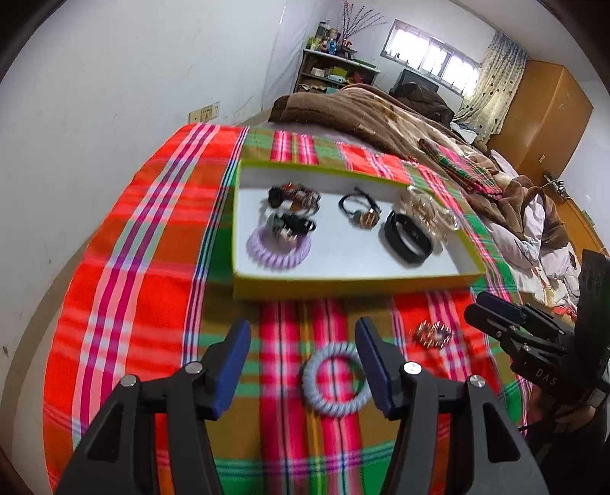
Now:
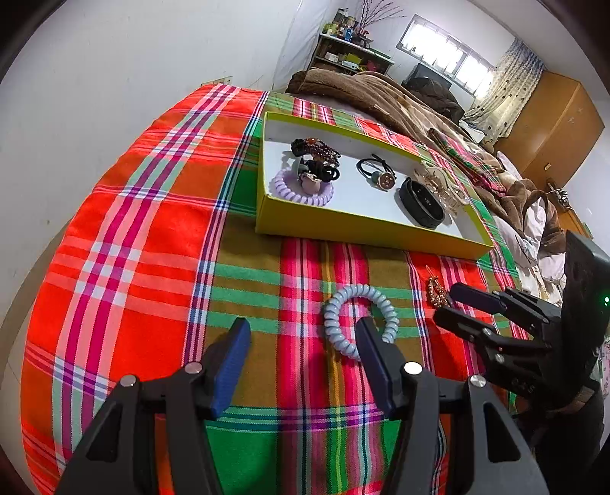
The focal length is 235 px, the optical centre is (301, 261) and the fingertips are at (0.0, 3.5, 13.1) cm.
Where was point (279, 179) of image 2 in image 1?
[254, 239]
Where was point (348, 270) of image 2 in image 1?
[327, 328]
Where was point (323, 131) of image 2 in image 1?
[302, 171]
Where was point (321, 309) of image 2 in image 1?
[300, 370]
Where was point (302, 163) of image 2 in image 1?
[276, 219]
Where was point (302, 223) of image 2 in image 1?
[276, 292]
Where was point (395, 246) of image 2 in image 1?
[378, 292]
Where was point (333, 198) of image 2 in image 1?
[311, 252]
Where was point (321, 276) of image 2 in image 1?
[300, 338]
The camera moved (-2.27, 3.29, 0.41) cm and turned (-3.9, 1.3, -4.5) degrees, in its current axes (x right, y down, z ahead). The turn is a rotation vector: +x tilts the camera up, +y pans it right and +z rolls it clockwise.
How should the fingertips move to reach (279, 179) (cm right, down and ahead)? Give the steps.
Same point in image 1: (254, 239)
Lens distortion: too large to triangulate
Depth ≈ 18.8 cm
Right of the camera ≈ -1.8 cm
Down from the camera ≈ -6.9 cm
From the fingertips = (right, down, depth) - fingertips = (-1.8, -6.9, 18.8) - (0.0, 3.5, 13.1) = (-1.8, -10.4, 5.7) cm
Is that point where the fingertips would close? no
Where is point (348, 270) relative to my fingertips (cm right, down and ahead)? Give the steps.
Same point in image 1: (327, 328)
Lens distortion: small
Corrected for the turn = (327, 328) rotated by (3.9, -1.3, 4.5) degrees = (317, 312)
Shift in y = 312 - 270 = 42 px
Pixels from centre = 312 - 261 = 51 px
Depth = (focal length × move down - pixels from centre × move ahead) / shift = (235 × 3.29 - 51 × 0.41) / 42 = (773.15 - 20.91) / 42 = 752.24 / 42 = 17.9 cm
Right of the camera = (x - centre x) × depth / focal length = (348 - 301) × 17.9 / 235 = 3.6 cm
Down from the camera = (y - centre y) × depth / focal length = (270 - 261) × 17.9 / 235 = 0.7 cm
From the fingertips = (right, down, depth) - fingertips = (3.6, 0.7, 17.9) - (0.0, 3.5, 13.1) = (3.6, -2.8, 4.8) cm
Is that point where the fingertips would close? no
